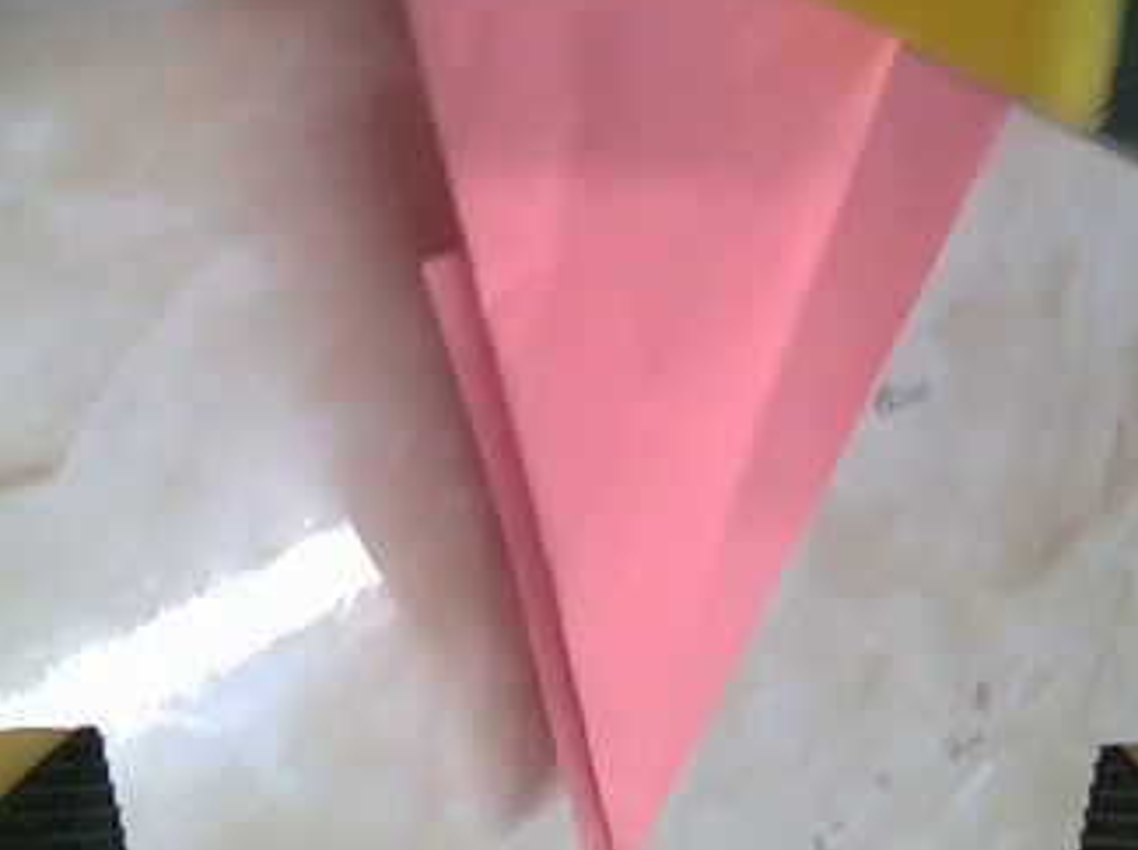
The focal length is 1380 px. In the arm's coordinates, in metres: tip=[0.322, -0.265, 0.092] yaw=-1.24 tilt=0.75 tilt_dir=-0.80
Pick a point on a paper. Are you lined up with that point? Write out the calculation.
Paper: pixel (709, 176)
Spot straight below the gripper: (149, 525)
Gap right in the picture ~ 0.041 m
Gap up in the picture ~ 0.039 m
Picture right, in the arm's axes = (cos(yaw), sin(yaw)) = (cos(-1.24), sin(-1.24)) = (0.325, -0.946)
Picture up, in the arm's axes = (-sin(yaw), cos(yaw)) = (0.946, 0.325)
Move = gap right * picture right + gap up * picture up = 0.041 * (0.325, -0.946) + 0.039 * (0.946, 0.325) = (0.050, -0.026) m
New position = tip + move = (0.322, -0.265) + (0.050, -0.026) = (0.372, -0.291) m
Distance to move = sqrt(0.050**2 + (-0.026)**2) = 0.056 m
Lined up (within 0.02 m)? 0.056 >= 0.02, so no
